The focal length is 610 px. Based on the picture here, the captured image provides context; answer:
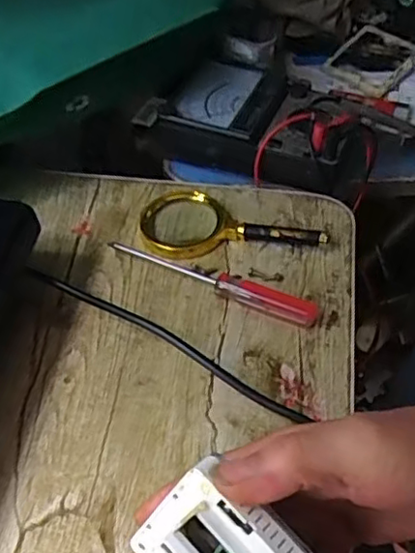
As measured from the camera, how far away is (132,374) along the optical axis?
0.425 metres

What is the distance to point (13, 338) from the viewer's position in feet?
1.425

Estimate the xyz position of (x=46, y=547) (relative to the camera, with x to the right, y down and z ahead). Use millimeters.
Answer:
(-93, 156, 346)

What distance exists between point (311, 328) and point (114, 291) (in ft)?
0.499

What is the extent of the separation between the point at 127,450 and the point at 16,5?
428 mm

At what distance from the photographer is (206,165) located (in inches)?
22.83

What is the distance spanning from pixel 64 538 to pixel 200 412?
0.113 metres

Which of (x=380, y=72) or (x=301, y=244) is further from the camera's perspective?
(x=380, y=72)

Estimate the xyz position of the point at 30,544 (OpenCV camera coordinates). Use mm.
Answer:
(-103, 155, 348)

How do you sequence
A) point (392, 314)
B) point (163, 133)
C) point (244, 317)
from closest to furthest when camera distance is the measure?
point (244, 317) < point (163, 133) < point (392, 314)

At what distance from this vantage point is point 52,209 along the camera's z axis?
0.542 meters

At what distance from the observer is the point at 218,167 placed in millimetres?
576

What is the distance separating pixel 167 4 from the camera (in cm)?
58.2

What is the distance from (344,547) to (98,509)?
148 mm

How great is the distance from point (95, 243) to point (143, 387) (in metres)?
0.145

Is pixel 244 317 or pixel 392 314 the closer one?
pixel 244 317

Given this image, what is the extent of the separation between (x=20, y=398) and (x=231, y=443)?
0.144 meters

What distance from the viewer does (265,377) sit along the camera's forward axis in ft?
1.365

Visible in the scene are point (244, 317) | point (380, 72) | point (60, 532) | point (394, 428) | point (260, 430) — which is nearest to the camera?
point (394, 428)

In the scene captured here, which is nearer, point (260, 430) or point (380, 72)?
point (260, 430)

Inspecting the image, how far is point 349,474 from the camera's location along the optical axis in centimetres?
24.0

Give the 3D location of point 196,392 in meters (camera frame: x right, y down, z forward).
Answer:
(-0.007, 0.079, 0.411)

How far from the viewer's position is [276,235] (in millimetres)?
496
